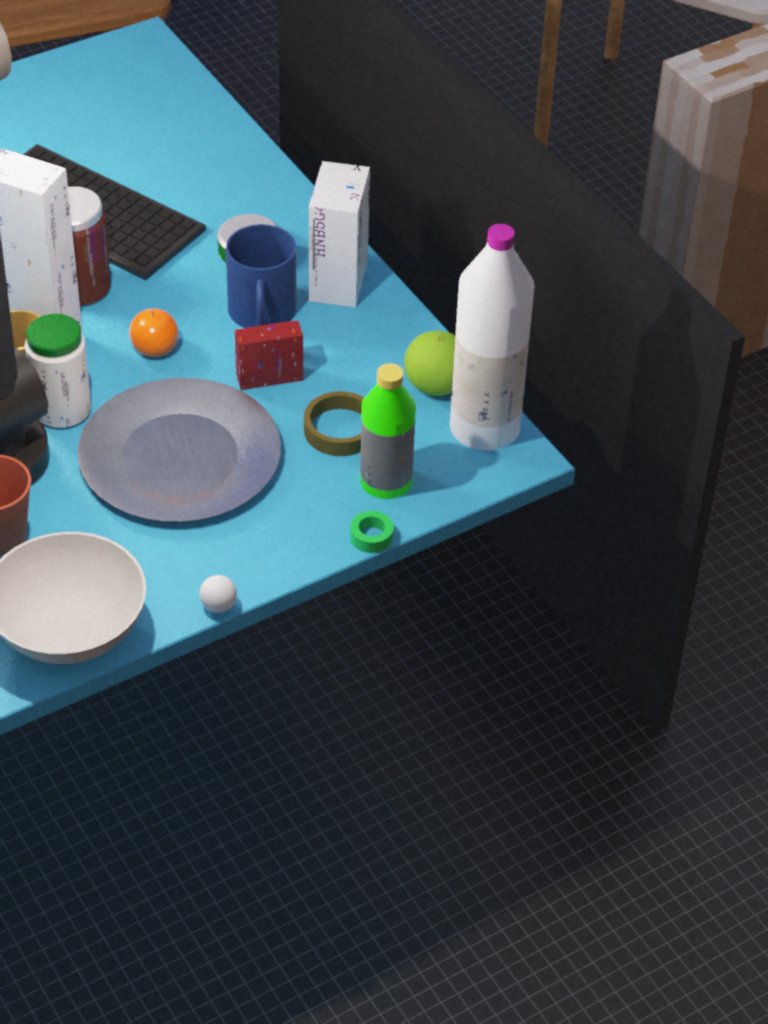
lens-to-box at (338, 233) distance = 278 cm.
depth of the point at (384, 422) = 254 cm.
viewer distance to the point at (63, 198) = 264 cm.
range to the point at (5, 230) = 266 cm.
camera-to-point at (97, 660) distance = 245 cm.
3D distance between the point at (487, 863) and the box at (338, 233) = 92 cm.
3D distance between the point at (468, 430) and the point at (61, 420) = 50 cm.
